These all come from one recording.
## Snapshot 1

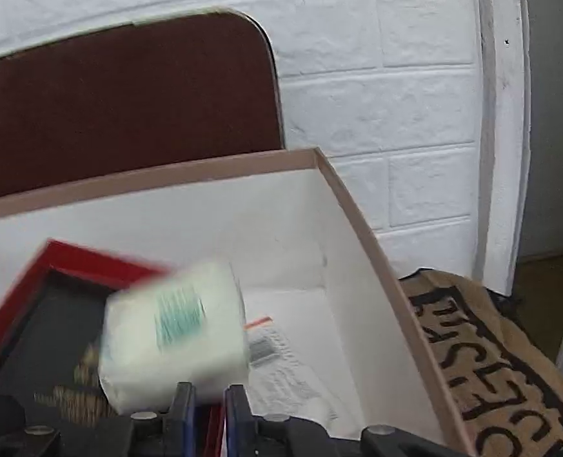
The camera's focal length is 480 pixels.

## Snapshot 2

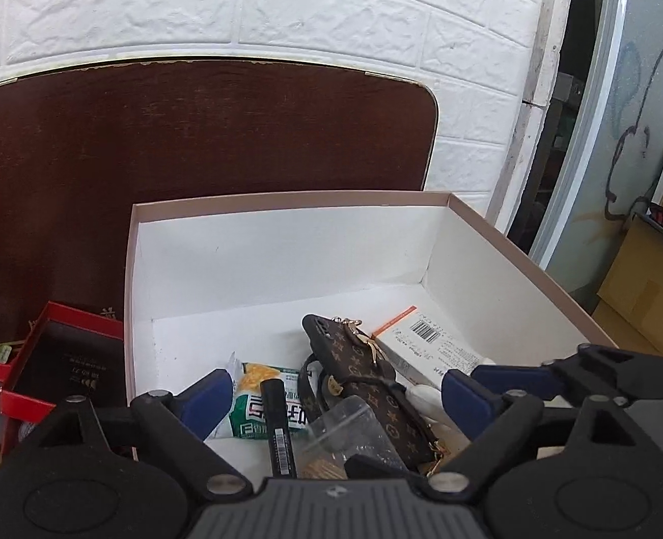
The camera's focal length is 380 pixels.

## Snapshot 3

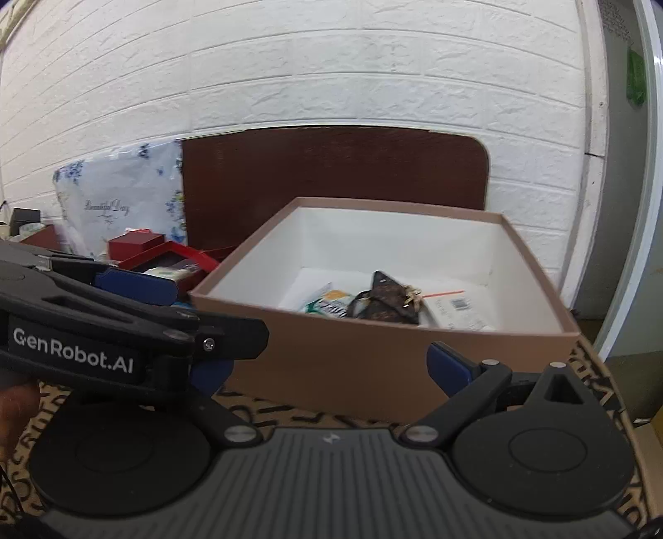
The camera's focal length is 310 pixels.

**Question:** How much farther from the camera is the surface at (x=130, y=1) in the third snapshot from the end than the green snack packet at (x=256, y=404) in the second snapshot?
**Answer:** 3.4 inches.

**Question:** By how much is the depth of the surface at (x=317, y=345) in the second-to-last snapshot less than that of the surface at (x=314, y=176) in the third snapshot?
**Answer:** 6.1 inches.

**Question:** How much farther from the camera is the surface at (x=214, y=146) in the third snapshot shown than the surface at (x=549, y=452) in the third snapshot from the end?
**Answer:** 8.6 inches.

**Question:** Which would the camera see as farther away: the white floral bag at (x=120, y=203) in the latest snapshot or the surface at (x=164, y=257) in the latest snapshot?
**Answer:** The white floral bag at (x=120, y=203) in the latest snapshot.

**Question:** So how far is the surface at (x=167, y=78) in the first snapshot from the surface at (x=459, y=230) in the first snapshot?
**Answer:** 12.0 inches.

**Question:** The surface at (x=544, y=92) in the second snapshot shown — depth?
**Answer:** 16.6 inches.

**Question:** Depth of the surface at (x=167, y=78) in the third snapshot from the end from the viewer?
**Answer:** 12.2 inches.

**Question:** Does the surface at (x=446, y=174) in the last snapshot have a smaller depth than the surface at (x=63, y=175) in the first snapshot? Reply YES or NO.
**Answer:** NO.

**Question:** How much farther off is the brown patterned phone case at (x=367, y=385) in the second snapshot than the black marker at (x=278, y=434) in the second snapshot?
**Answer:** 1.5 inches.

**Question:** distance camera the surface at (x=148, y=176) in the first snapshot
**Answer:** 12.5 inches.

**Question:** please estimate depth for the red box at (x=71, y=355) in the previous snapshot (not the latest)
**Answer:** 9.1 inches.

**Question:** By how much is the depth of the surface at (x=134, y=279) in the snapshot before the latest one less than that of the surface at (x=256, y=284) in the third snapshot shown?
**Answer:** 5.0 inches.

